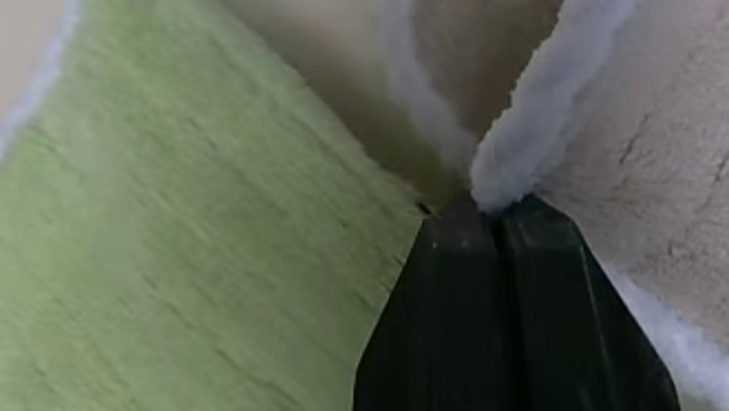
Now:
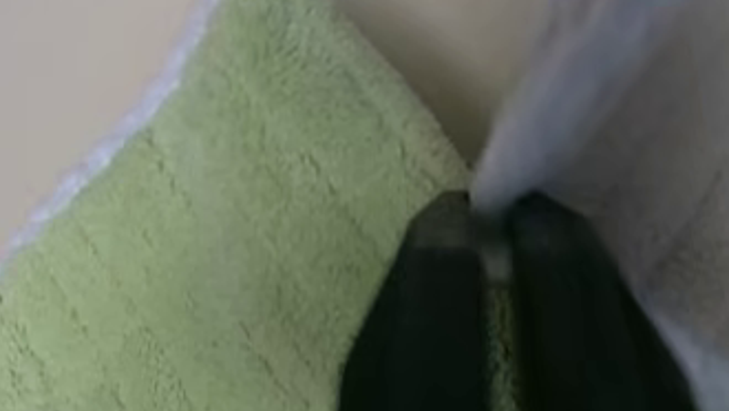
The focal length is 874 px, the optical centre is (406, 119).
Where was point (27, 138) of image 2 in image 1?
out of view
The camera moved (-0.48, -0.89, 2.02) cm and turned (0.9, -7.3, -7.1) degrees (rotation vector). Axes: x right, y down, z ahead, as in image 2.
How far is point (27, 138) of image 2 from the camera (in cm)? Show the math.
Same point in image 1: out of view, so can't triangulate
Depth by eye ~ 22.9 cm
